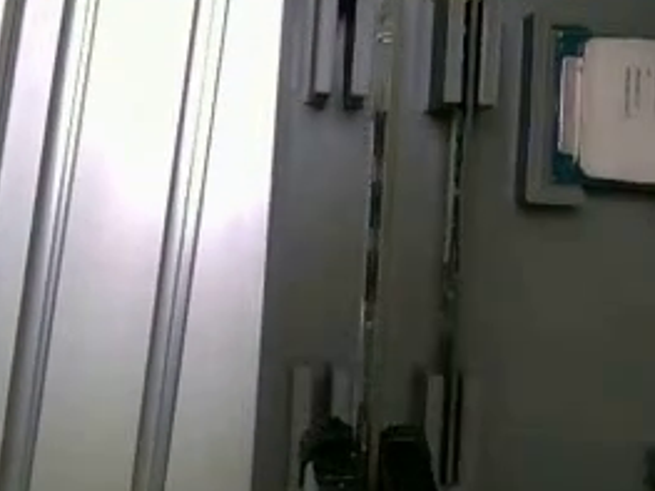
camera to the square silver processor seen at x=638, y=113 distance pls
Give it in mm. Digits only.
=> 288
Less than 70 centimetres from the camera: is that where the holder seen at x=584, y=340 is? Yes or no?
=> Yes.
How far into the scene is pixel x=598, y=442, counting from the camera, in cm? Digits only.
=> 30.0
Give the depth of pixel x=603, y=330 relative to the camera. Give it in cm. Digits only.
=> 30.1
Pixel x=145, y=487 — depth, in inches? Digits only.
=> 11.6
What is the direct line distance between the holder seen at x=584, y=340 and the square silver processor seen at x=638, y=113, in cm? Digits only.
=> 6.9
